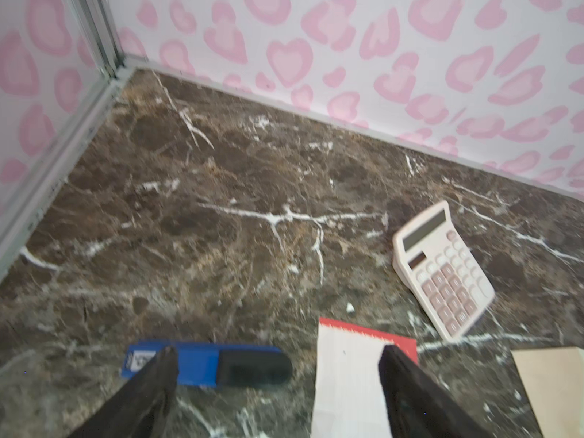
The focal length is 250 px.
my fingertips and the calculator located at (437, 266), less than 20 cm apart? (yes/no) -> No.
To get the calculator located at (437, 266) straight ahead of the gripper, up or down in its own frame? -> Down.
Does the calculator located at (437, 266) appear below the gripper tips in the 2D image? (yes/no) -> No.
